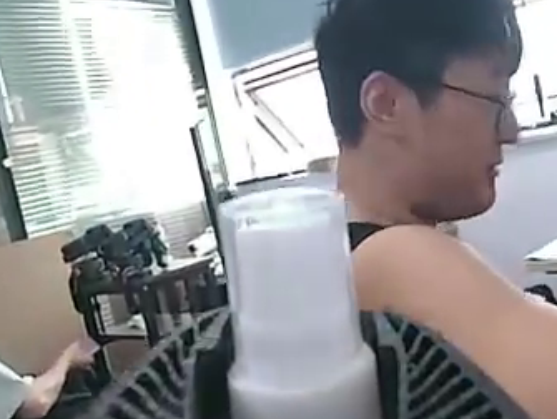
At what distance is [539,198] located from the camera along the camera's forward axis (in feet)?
7.788

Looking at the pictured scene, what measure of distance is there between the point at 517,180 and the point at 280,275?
2.432m

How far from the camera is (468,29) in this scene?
647 mm

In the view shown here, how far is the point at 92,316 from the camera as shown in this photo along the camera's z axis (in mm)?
2481

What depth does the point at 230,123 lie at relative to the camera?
3306 mm

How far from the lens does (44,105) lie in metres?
3.141

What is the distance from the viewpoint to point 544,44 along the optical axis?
7.489 ft

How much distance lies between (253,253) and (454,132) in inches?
23.18

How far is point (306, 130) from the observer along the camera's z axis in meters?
3.040

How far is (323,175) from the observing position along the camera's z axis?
3018 millimetres

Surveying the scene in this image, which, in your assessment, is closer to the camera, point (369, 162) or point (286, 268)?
point (286, 268)

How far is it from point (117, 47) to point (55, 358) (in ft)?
4.530

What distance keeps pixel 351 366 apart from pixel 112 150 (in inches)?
127.37

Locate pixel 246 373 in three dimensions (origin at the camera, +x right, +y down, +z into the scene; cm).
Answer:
(-0.5, 2.5, 11.7)

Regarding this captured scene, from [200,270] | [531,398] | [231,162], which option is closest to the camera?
[531,398]

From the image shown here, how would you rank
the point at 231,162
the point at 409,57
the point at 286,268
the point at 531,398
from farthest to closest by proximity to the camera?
the point at 231,162
the point at 409,57
the point at 531,398
the point at 286,268

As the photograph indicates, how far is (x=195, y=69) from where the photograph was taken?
345.4 cm

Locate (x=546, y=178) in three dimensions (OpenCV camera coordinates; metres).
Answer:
(0.855, -0.098, 2.342)

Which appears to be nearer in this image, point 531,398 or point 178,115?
point 531,398

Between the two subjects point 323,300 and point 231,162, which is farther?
point 231,162

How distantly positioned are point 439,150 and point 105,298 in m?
1.957

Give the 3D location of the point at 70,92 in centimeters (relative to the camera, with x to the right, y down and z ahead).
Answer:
(-85.2, -48.5, 319.7)

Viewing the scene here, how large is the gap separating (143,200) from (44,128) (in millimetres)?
491
